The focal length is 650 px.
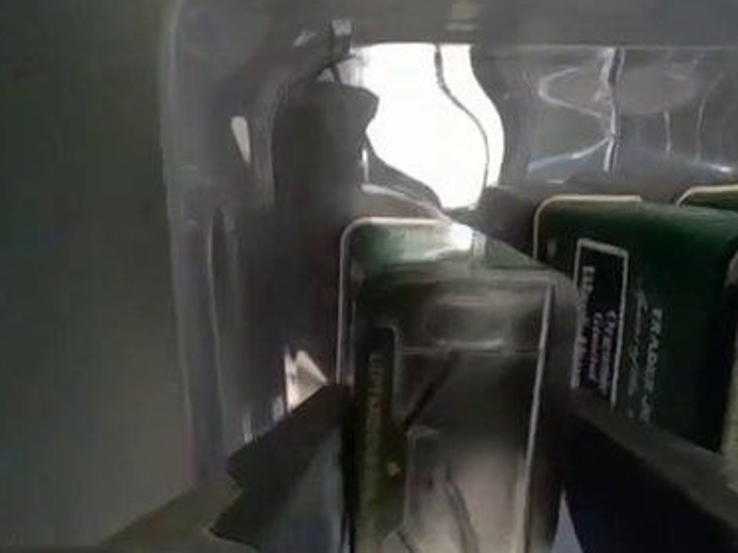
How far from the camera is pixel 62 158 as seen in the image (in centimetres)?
15.5

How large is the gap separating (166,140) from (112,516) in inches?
3.87

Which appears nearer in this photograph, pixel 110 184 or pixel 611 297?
pixel 611 297

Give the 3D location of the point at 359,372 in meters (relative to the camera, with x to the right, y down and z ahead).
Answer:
(-0.001, 0.014, 0.092)

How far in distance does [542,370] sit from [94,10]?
0.129 m

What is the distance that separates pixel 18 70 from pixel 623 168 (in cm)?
14.8

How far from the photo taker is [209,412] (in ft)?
0.550

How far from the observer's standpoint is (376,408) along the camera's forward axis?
0.297ft

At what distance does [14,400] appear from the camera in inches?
6.39

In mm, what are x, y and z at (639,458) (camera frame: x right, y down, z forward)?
(32, 22, 74)

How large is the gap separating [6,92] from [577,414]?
14.2cm

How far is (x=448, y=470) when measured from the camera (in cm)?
9.2

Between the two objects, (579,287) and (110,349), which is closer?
(579,287)

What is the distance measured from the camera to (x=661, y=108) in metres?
0.166

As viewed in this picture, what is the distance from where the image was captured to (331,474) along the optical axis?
89mm

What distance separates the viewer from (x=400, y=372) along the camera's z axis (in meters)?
0.089

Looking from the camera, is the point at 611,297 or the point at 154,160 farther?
the point at 154,160
